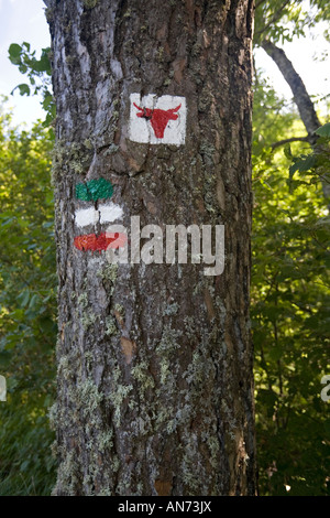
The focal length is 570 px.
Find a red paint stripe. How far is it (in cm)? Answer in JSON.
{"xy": [99, 241], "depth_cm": 112.1}
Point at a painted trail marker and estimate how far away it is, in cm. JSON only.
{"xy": [157, 119], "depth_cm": 111.5}
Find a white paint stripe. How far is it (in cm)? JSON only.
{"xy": [98, 215], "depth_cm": 112.2}
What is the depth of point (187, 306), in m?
1.093
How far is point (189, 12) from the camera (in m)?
1.147
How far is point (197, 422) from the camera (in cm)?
107.4
